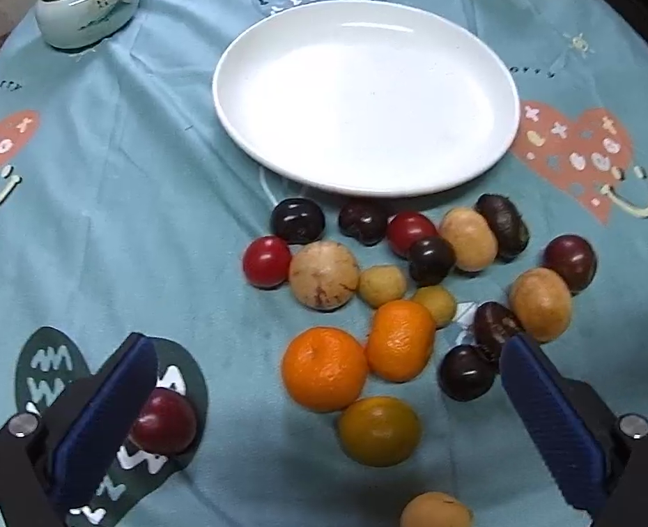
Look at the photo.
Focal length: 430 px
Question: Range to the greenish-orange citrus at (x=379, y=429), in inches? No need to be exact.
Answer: From where the picture was taken, the greenish-orange citrus at (x=379, y=429) is about 8 inches away.

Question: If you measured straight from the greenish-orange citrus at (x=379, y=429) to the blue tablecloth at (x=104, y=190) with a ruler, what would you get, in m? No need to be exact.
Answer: From the greenish-orange citrus at (x=379, y=429) to the blue tablecloth at (x=104, y=190) it is 0.26 metres.

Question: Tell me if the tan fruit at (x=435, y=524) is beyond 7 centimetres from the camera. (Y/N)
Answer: Y

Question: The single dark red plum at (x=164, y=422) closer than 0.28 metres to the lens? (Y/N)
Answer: Y

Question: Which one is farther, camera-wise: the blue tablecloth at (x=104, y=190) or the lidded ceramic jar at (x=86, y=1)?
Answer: Of the blue tablecloth at (x=104, y=190) and the lidded ceramic jar at (x=86, y=1), the one farther from the camera is the lidded ceramic jar.

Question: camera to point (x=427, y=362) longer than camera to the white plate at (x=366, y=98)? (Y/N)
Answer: N

